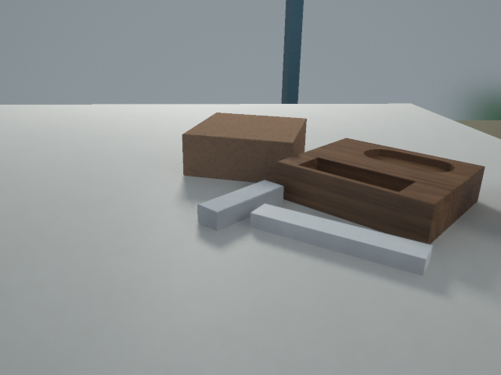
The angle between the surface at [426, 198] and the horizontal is 2 deg.
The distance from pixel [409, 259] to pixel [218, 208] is 15 cm.
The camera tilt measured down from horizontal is 21 deg.
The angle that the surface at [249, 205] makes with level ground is 89 deg.
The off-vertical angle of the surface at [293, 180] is 0 deg.
